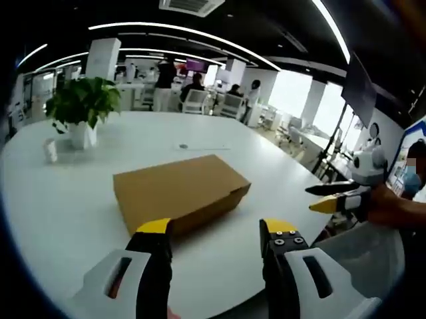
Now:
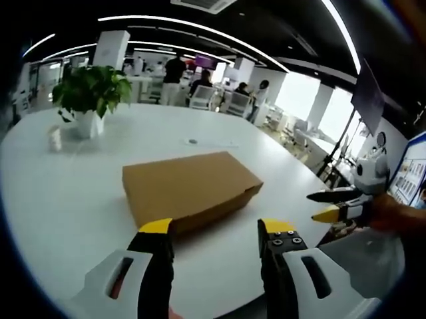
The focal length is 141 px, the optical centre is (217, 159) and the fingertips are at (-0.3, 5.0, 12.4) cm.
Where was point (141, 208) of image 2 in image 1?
[132, 213]
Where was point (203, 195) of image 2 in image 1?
[190, 198]
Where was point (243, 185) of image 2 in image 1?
[231, 187]
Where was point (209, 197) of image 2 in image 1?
[197, 199]
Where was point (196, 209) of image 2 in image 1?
[184, 211]
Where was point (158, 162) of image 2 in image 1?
[147, 169]
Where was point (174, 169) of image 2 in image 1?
[162, 175]
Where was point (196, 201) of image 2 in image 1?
[184, 204]
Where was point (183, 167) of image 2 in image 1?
[171, 172]
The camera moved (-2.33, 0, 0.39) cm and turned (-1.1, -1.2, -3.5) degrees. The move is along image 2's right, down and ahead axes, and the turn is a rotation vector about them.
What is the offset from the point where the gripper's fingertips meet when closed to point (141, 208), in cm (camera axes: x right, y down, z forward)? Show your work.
Match in image 1: (132, 213)
Lens distortion: too large to triangulate
Depth: about 19.1 cm
Right of the camera: about -12.1 cm
Down from the camera: about 7.8 cm
Offset = (right, down, depth) - fingertips = (-12.1, 7.8, 19.1) - (-0.3, 5.0, 12.4) = (-11.8, 2.8, 6.7) cm
Would closing now pinch that exact spot? no
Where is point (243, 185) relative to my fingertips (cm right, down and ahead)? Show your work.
Match in image 1: (231, 187)
Lens distortion: small
With the camera's turn undone = (231, 187) rotated by (1.1, 1.2, 3.5) degrees = (232, 185)
Parallax in x = 232 - 243 = -11 px
Pixels from centre = 232 - 217 = 15 px
Depth = (focal length * move right - pixels from centre * move ahead) / parallax = (141 * (-2.33) - 15 * 0.39) / (-11) = (-328.53 - 5.85) / (-11) = -334.38 / (-11) = 30.4 cm
Right of the camera: about 5.6 cm
Down from the camera: about 5.9 cm
Offset = (right, down, depth) - fingertips = (5.6, 5.9, 30.4) - (-0.3, 5.0, 12.4) = (5.9, 0.9, 18.0) cm
Would closing now pinch that exact spot? no
